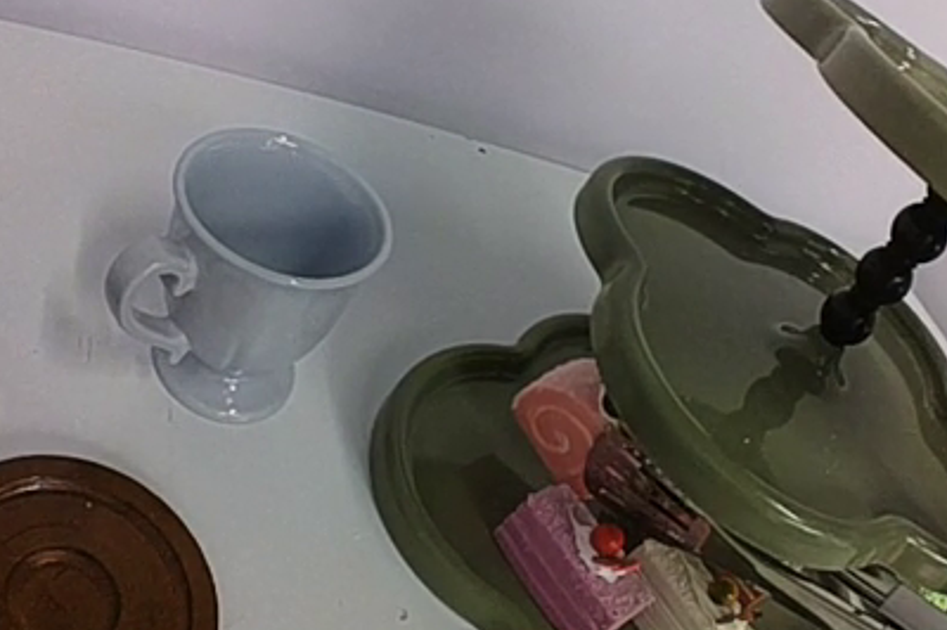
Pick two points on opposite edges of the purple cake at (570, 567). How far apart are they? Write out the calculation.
Real size ≈ 6.5 cm
Edges: (521, 505), (618, 627)
Size in pixels = √((618 - 521)² + (627 - 505)²) = 156 px
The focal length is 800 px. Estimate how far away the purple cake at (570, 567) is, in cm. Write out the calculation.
Depth = focal length × real size / size in pixels = 800 × 6.5 / 156 = 33.3 cm
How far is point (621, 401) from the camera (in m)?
0.241
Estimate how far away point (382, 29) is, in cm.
52.4
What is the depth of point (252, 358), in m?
0.298
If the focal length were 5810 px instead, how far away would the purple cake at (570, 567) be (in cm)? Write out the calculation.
Depth = focal length × real size / size in pixels = 5810 × 6.5 / 156 = 242.1 cm
